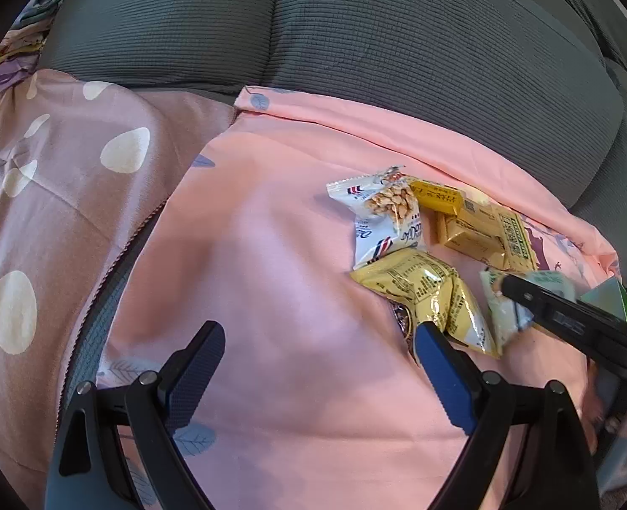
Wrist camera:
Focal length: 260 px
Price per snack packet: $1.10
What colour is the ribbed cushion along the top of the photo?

Dark grey

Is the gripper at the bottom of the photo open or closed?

Open

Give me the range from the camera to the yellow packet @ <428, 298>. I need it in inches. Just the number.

5.7

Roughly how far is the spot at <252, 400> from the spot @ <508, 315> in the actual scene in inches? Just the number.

6.8

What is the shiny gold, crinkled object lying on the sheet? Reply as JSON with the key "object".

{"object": "snack packet"}

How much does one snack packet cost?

$1.10

